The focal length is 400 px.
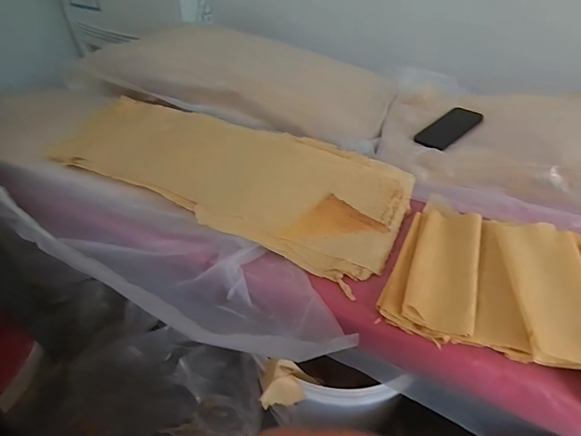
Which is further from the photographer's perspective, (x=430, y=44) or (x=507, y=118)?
(x=430, y=44)

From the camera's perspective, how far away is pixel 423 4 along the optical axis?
182.5cm

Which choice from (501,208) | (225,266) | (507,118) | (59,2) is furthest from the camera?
(59,2)

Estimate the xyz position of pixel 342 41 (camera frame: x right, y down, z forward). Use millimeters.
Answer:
(254, -865, 1942)

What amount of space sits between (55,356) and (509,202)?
4.093ft

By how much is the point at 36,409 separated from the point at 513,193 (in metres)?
1.287

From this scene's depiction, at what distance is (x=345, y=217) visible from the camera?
0.769 metres

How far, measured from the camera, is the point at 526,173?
0.794 metres

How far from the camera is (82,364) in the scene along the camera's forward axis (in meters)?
1.118

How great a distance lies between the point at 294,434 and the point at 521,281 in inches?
17.47

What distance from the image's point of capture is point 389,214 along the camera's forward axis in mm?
790

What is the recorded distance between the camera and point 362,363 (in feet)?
2.277

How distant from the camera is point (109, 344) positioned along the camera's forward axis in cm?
118.8

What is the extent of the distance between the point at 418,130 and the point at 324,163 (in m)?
0.252

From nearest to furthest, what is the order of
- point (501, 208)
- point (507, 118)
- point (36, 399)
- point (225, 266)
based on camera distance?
1. point (225, 266)
2. point (501, 208)
3. point (507, 118)
4. point (36, 399)

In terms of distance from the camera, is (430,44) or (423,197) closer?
(423,197)

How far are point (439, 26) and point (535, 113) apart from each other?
114.8 cm

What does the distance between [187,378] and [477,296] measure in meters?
0.802

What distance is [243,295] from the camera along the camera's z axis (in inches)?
27.24

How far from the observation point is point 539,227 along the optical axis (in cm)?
68.9

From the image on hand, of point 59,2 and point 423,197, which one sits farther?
point 59,2

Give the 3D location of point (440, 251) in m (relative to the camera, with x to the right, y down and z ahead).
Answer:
(0.264, 0.058, 0.697)

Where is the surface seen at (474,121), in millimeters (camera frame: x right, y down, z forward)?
(417, -219, 900)
